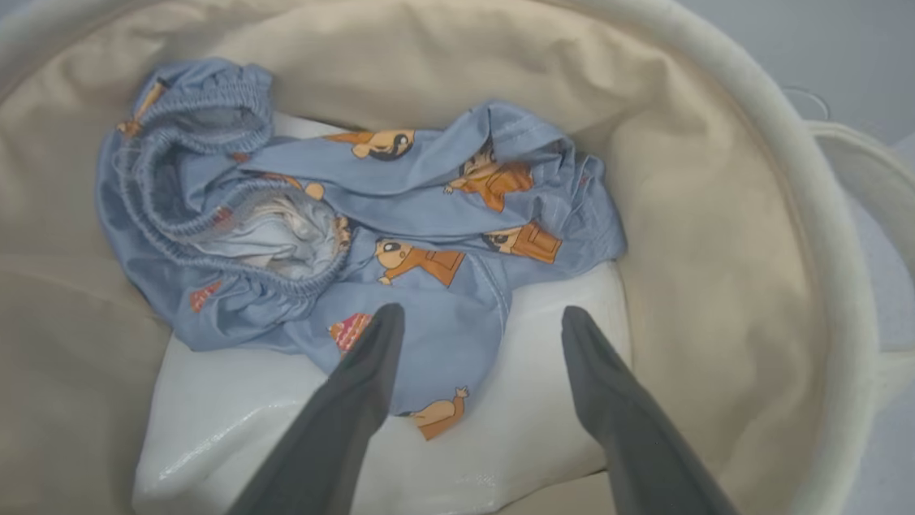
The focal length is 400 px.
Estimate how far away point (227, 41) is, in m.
0.17
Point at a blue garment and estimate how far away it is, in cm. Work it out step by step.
Location: (278, 234)
Edges: (104, 142), (522, 284)
Size in the image = √((522 - 104)² + (284 - 142)²) = 441 px
True size ≈ 20.3 cm
Distance from the camera = focal length × true size / size in the image = 400 × 20.3 / 441 = 18.4 cm
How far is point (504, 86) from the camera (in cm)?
18.9
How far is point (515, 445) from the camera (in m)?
0.18
